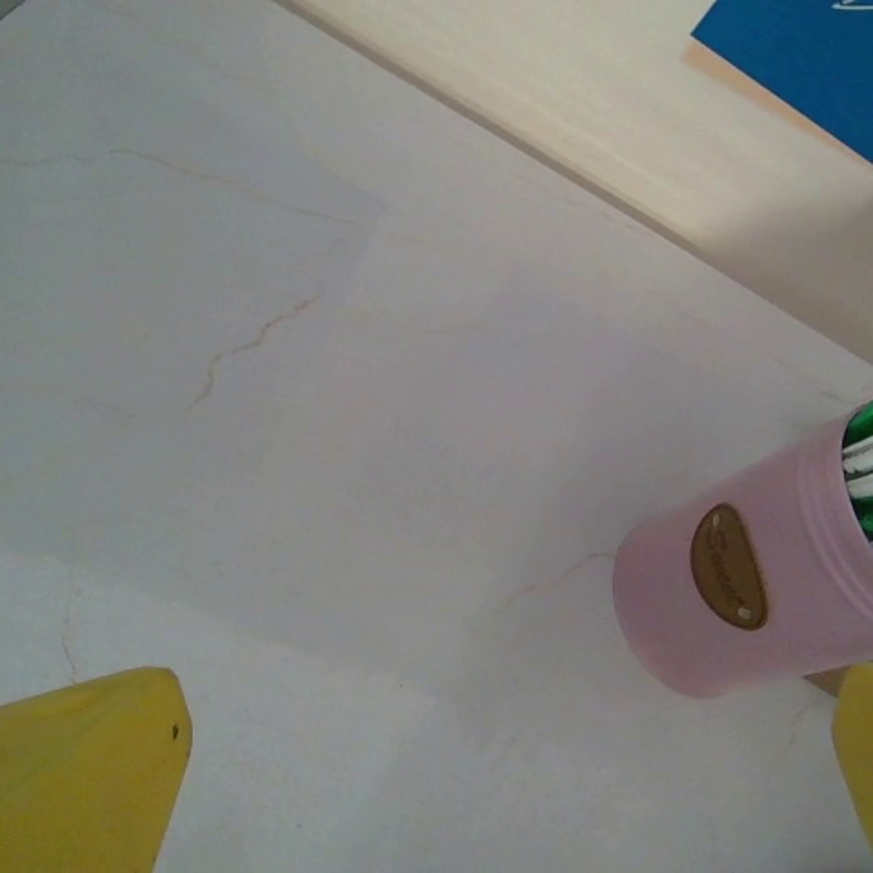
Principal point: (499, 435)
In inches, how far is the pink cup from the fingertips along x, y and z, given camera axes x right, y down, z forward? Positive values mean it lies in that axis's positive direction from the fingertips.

4.8, 1.3, 8.1

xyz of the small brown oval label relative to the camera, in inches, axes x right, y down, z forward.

4.1, 2.5, 12.7

